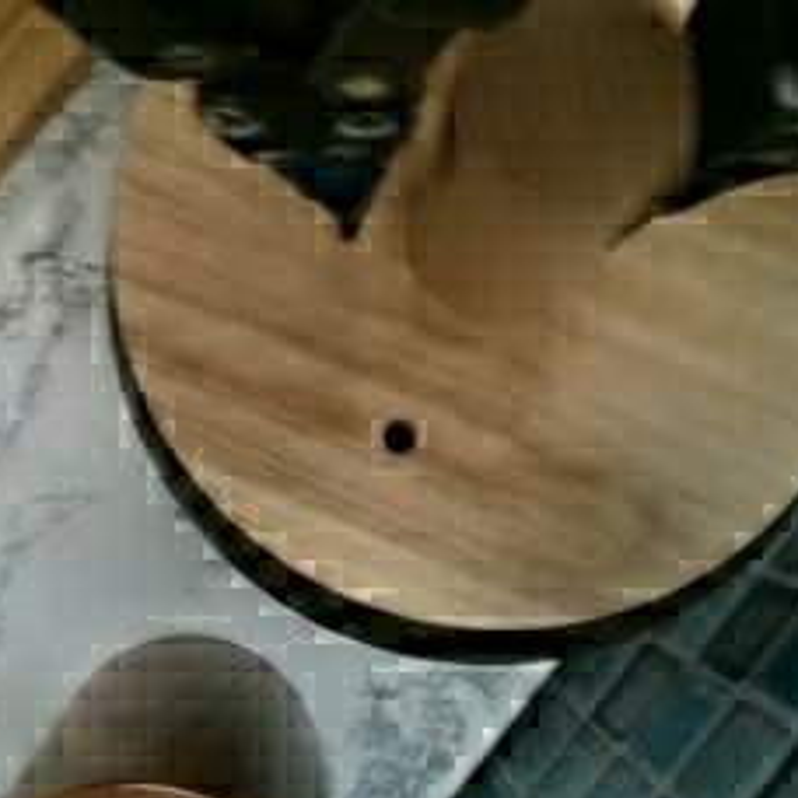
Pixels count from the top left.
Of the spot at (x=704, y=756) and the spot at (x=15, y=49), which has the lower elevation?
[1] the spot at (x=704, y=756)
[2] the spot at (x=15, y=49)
[2] the spot at (x=15, y=49)
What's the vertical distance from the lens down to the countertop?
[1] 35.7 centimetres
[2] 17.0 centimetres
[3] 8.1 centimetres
[1] 35.7 centimetres
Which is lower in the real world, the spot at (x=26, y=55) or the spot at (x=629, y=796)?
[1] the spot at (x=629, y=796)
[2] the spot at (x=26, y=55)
[2] the spot at (x=26, y=55)
